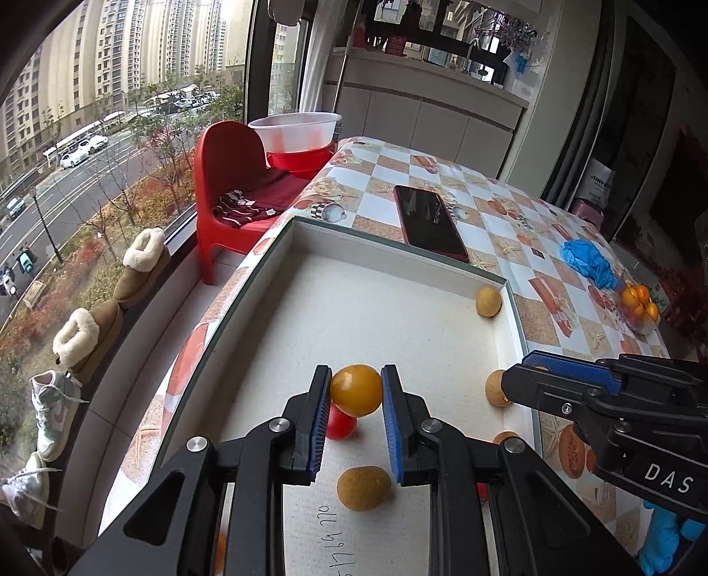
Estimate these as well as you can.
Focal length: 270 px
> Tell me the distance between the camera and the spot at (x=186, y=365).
15.9 centimetres
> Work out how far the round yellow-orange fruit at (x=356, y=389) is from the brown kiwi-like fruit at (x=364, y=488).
5.3 centimetres
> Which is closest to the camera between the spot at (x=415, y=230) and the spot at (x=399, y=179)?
the spot at (x=415, y=230)
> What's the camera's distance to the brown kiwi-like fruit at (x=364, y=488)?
11.0 centimetres
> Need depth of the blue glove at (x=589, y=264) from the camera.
34.4 centimetres
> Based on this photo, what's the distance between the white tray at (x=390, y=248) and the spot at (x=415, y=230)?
8.9 centimetres
